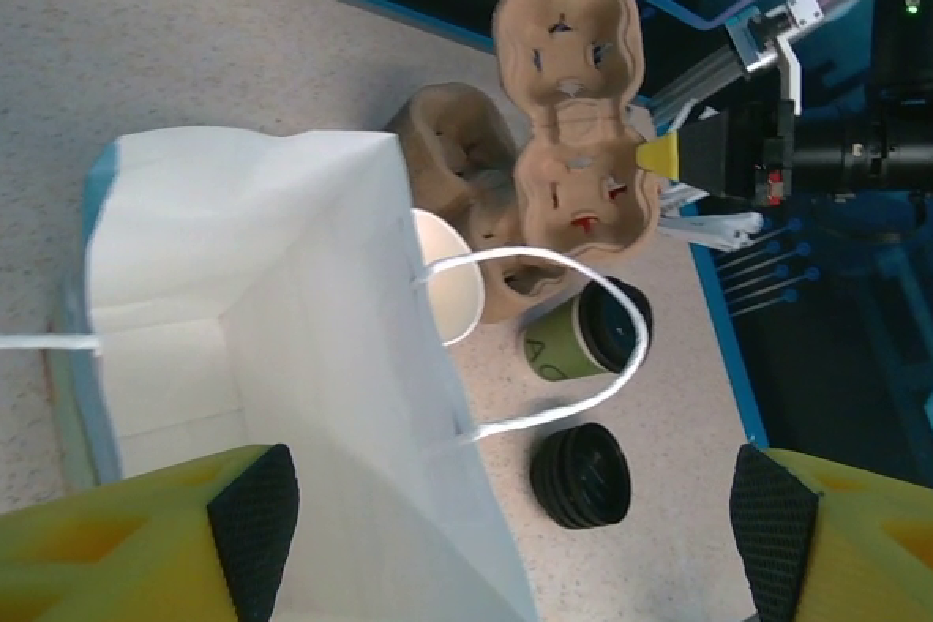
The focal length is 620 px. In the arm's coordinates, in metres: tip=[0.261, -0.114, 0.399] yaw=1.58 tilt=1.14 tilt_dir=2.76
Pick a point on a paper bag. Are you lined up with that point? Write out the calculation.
Paper bag: at (258, 311)
Going straight down, the gripper lands at: (93, 564)
Offset right in the picture ≈ 0.039 m
Offset up in the picture ≈ 0.145 m
Picture right, in the arm's axes = (cos(yaw), sin(yaw)) = (cos(1.58), sin(1.58)) = (-0.009, 1.000)
Picture up, in the arm's axes = (-sin(yaw), cos(yaw)) = (-1.000, -0.009)
Move = offset right * picture right + offset up * picture up = 0.039 * (-0.009, 1.000) + 0.145 * (-1.000, -0.009) = (-0.145, 0.038) m
Goal = tip + move = (0.261, -0.114) + (-0.145, 0.038) = (0.116, -0.076) m
Distance to move = sqrt((-0.145)^2 + 0.038^2) = 0.150 m
Lined up (within 0.02 m)? 0.150 >= 0.02, so no
